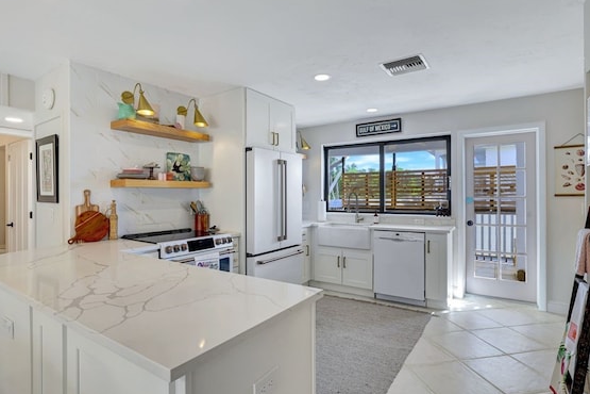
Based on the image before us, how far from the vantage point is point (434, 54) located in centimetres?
263

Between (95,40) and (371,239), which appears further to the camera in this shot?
(371,239)

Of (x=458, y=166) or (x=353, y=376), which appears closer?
(x=353, y=376)

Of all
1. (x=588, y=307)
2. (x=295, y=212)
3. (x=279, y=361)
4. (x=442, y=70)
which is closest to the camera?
(x=279, y=361)

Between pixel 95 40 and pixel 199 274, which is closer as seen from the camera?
pixel 199 274

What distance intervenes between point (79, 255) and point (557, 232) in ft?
14.8

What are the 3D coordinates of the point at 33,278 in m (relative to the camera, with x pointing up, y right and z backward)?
(-0.38, -1.21, -1.48)

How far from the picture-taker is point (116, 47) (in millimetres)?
2403

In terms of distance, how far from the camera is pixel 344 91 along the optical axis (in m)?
3.47

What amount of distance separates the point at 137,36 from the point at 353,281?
11.5 feet

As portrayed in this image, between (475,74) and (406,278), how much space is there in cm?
228

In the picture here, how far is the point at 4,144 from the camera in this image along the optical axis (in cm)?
506

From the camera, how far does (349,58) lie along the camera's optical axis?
8.70ft

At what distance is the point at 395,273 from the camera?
393 centimetres

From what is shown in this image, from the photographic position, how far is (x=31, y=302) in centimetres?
119

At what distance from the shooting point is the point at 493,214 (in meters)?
4.06

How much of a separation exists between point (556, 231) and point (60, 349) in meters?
4.43

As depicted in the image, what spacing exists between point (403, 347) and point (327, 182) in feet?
9.53

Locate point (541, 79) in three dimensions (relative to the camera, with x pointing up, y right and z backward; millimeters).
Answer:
(1143, 2398, -3212)

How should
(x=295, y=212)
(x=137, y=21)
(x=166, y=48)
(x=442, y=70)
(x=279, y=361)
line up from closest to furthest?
(x=279, y=361) → (x=137, y=21) → (x=166, y=48) → (x=442, y=70) → (x=295, y=212)

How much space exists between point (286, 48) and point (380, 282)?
9.54 feet

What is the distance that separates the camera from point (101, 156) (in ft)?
9.35

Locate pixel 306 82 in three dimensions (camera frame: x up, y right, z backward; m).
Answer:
(1.13, 0.11, -3.21)
